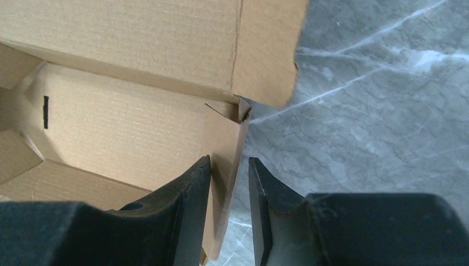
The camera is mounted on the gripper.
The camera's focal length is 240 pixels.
The axial distance from the jaws to the box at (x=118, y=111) is 56 mm.
The lateral correction needed for the box is to the left.
